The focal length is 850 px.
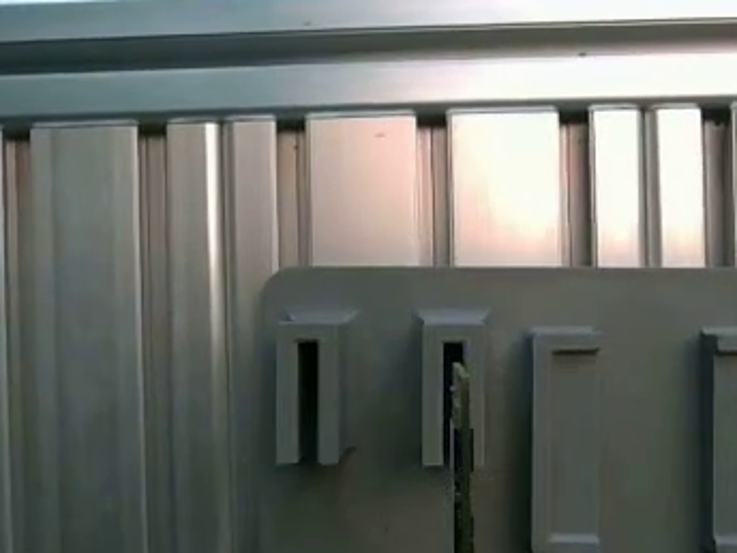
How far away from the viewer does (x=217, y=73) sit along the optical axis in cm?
24.3

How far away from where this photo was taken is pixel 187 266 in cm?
24.2

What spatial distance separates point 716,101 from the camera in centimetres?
23.4

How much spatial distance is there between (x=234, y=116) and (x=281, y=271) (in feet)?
0.152

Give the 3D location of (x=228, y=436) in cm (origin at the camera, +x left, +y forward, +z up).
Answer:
(3.9, 23.9, -4.5)

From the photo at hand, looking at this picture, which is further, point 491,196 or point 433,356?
point 491,196

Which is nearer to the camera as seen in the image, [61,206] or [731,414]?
[731,414]

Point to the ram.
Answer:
(461, 464)

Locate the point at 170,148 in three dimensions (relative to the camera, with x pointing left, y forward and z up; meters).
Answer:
(0.056, 0.244, 0.036)

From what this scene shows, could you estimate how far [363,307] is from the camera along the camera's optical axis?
0.232m

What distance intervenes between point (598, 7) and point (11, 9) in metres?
0.166

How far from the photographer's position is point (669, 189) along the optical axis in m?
0.233

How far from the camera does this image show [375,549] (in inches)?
9.08

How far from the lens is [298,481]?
9.17 inches

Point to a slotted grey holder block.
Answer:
(450, 389)

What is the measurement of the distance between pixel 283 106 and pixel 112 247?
0.063m

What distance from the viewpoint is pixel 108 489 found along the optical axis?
24.1 cm

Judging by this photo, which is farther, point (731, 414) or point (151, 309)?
point (151, 309)

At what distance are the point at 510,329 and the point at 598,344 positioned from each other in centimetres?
2.4
